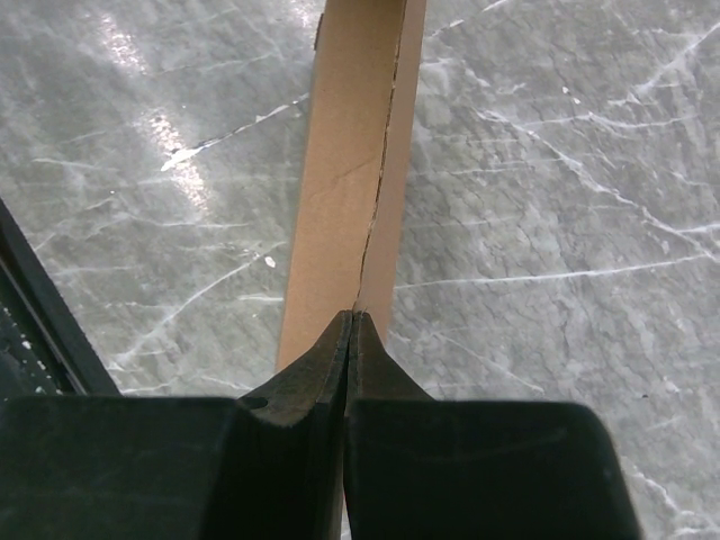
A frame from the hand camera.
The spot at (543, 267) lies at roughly 12.1 inches from the camera.
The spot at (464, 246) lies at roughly 11.9 inches from the camera.
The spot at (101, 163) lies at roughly 11.0 inches from the camera.
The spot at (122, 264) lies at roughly 11.4 inches from the camera.
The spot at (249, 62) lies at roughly 10.9 inches from the camera.
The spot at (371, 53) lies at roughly 6.0 inches from the camera.
